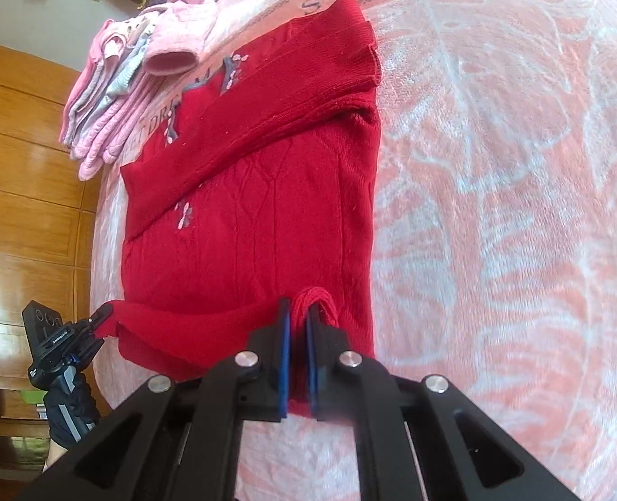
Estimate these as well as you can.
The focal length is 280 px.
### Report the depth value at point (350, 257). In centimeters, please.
I'd estimate 17.8 cm.

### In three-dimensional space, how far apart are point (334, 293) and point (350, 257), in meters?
Straight line: 0.026 m.

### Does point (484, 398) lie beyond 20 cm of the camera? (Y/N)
N

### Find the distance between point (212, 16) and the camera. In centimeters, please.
About 36.5 cm from the camera.

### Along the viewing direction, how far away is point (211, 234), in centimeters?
Looks like 26.3 cm.

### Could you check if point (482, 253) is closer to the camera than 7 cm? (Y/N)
N

